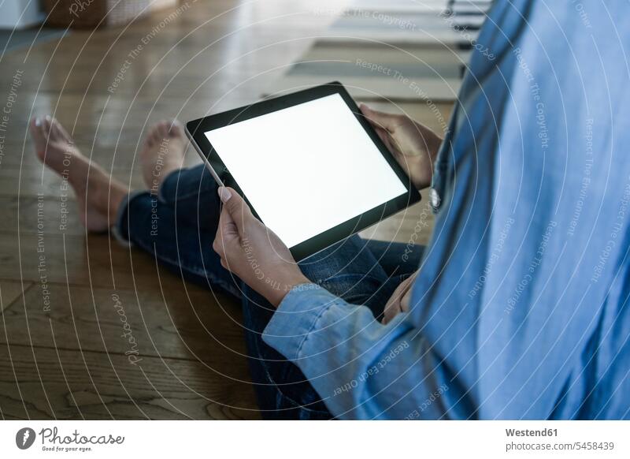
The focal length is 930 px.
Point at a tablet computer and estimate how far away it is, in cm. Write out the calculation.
Pixel: (305, 166)
Edges: (187, 123), (411, 203)
Size in pixels = sqrt((411 - 187)^2 + (203 - 123)^2) = 238 px
Real size ≈ 26.0 cm
Distance from the camera = focal length * real size / size in pixels = 930 * 26.0 / 238 = 101.6 cm
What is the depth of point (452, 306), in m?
0.743
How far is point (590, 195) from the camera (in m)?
0.721
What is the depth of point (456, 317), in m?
0.746
